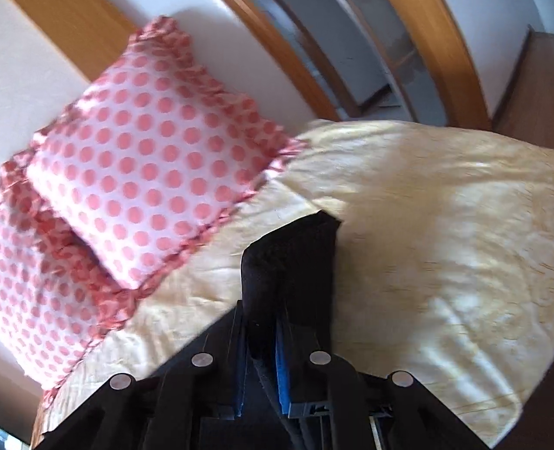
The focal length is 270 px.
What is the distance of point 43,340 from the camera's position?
15.86 inches

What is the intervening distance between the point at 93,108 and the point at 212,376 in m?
0.49

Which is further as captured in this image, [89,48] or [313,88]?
[313,88]

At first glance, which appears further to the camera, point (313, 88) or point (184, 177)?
point (313, 88)

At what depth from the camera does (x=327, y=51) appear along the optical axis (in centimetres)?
194.1

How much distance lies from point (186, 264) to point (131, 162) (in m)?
0.19

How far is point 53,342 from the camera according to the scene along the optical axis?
409 mm

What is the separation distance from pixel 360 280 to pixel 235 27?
2.033 feet

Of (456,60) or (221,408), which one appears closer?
(221,408)

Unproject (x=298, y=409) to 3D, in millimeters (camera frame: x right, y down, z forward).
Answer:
(7, 51, 62)

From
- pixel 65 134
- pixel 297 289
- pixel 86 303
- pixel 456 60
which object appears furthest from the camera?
pixel 456 60

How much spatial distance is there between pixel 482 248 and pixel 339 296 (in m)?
0.11

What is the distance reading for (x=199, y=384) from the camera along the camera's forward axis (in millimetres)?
65

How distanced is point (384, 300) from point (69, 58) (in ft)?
2.35

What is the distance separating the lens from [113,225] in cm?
39.5

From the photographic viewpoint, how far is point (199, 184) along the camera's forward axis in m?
0.41

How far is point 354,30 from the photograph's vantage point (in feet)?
6.06

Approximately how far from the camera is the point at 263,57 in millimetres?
553

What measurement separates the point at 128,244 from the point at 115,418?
16.76 inches

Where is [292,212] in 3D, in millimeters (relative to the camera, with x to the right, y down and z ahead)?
(19, -15, 322)

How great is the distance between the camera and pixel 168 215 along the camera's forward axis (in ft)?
1.34

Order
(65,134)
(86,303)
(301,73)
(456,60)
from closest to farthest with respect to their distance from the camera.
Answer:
1. (65,134)
2. (86,303)
3. (301,73)
4. (456,60)

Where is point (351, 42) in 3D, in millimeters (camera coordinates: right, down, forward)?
(692, -1640, 1925)
